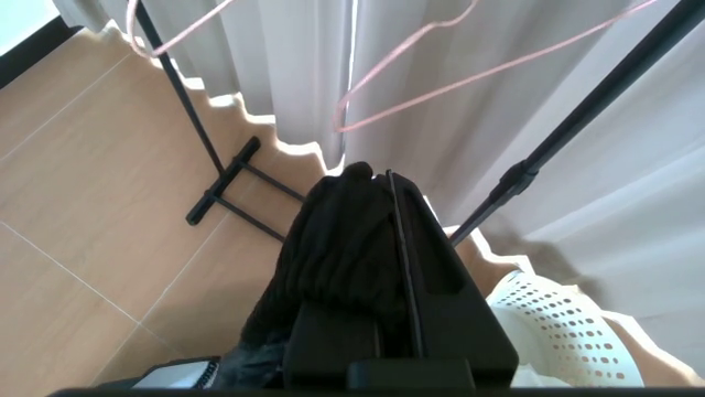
Query: Distance from camera: which is greater, the spot at (525, 131) or the spot at (224, 180)?
Result: the spot at (224, 180)
Query: How far is the spot at (61, 172) away from the spot at (215, 29), in mm? No need to be exact. Spell it out.
Result: seven hundred ninety millimetres
Query: depth from camera for the spot at (246, 193)
(Unit: mm) No need to be exact. Spell it out.
Result: one thousand three hundred twenty-seven millimetres
Query: Tell me the distance between the camera and the spot at (215, 40). (Unit: mm) No need to be exact. Spell it out.
Result: one thousand one hundred ninety-eight millimetres
Query: Give an estimate of the distance between the spot at (246, 193) and the spot at (224, 180). (Unit: mm) No need to be exact. Spell it out.
Result: ninety-one millimetres
Query: In this picture, how far from the camera is the spot at (215, 29), in mm? No need to be exact. Spell it out.
Result: one thousand one hundred forty-eight millimetres
Query: How far from the camera would you say the spot at (61, 172) is, in mm? No need to be exact. Spell it out.
Result: one thousand three hundred three millimetres
